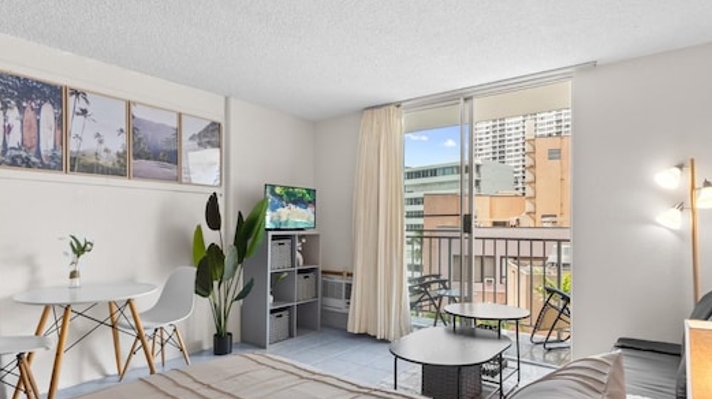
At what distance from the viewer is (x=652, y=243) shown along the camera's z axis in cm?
299

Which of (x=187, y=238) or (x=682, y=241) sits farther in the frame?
(x=187, y=238)

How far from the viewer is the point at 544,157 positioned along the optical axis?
18.5ft

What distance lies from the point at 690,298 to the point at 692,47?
1.77 m

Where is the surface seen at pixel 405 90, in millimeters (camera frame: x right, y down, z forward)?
(475, -1051, 3944)

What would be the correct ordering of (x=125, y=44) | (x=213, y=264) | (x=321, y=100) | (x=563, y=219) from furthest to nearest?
(x=563, y=219) → (x=321, y=100) → (x=213, y=264) → (x=125, y=44)

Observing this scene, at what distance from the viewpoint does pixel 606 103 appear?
3233 mm

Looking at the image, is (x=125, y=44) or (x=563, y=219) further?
(x=563, y=219)

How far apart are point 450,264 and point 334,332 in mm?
1542

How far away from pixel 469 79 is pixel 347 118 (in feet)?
5.32

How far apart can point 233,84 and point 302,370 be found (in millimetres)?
2855

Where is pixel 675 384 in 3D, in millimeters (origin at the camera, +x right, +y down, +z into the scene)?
(1593, 925, 2006)

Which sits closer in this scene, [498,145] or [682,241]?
[682,241]

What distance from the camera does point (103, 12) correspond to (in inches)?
95.1

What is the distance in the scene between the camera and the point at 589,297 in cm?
321

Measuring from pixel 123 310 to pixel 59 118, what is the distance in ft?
5.10

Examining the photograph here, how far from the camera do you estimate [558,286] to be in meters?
4.52

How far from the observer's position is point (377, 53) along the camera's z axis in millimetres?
3041

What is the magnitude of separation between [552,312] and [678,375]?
2317 millimetres

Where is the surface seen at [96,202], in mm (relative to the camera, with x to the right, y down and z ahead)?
(-2056, 29, 3116)

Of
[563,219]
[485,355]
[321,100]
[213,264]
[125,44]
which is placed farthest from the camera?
[563,219]

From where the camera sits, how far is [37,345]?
234 centimetres

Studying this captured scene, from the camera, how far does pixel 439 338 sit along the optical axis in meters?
2.71
